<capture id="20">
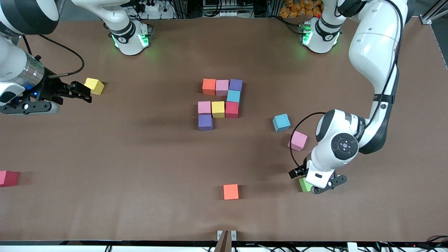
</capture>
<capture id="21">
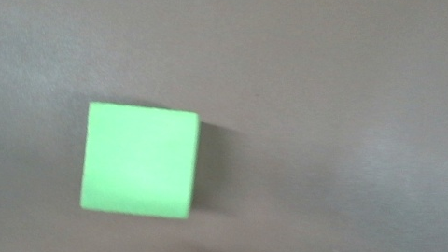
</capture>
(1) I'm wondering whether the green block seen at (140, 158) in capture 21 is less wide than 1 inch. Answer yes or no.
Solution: no
